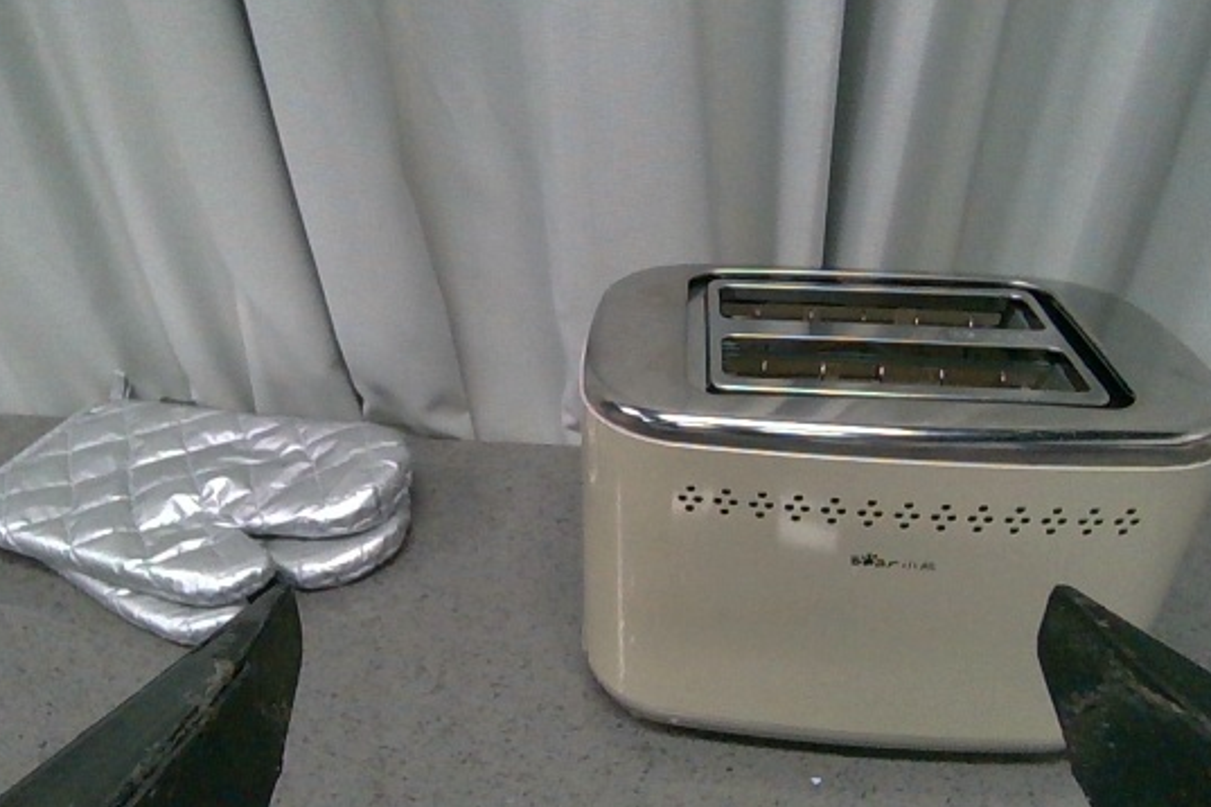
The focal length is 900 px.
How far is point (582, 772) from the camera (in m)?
0.403
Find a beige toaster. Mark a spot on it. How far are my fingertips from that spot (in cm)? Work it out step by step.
Where the fingertips would meet: at (649, 609), depth ~ 10.0 cm
Beige toaster: at (894, 510), depth ~ 32.9 cm
Ahead = object depth - fingertip depth = 32.9 - 10.0 = 22.9 cm
Right of the fingertips ~ 10.8 cm
Down from the fingertips ~ 1.5 cm
Distance = sqrt(ahead**2 + right**2 + down**2) = sqrt(22.9**2 + 10.8**2 + 1.5**2) = 25.4 cm
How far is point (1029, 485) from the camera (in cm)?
31.9
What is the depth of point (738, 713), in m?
0.397
